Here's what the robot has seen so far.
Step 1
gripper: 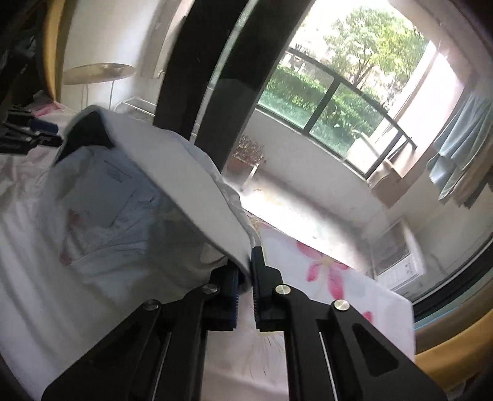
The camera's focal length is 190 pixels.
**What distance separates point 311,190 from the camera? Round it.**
roughly 1.7 m

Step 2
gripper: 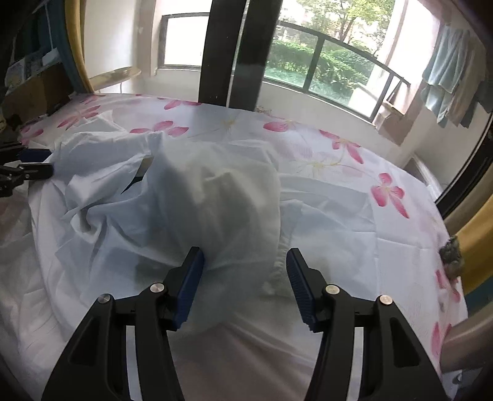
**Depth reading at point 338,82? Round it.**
roughly 1.3 m

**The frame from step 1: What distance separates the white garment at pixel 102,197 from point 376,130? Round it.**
roughly 1.9 m

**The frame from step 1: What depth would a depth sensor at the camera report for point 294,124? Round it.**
roughly 1.5 m

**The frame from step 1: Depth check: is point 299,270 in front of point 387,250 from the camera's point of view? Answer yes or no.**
yes

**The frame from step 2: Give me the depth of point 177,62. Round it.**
roughly 1.4 m

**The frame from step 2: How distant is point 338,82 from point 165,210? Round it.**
roughly 1.9 m

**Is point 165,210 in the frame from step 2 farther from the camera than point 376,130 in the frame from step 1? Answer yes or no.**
no

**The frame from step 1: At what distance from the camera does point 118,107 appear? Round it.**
roughly 1.3 m

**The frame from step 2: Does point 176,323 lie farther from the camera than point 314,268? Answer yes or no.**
no

